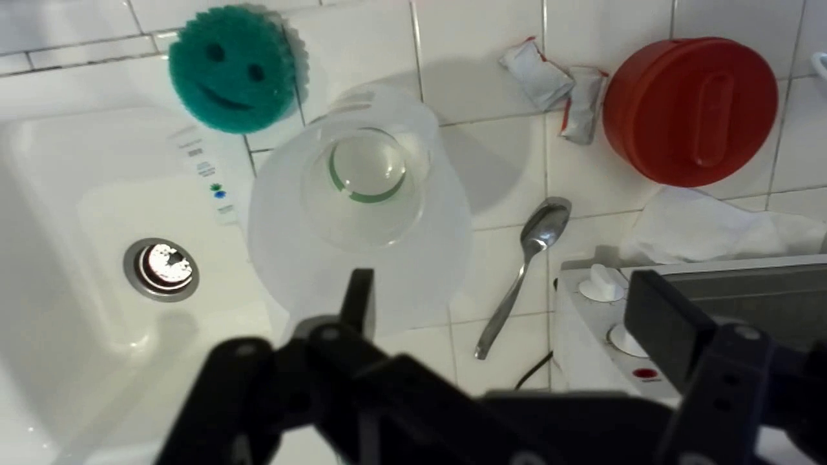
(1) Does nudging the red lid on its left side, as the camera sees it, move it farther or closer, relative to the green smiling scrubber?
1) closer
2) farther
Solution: 2
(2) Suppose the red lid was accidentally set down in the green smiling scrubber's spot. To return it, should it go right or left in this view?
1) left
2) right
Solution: 2
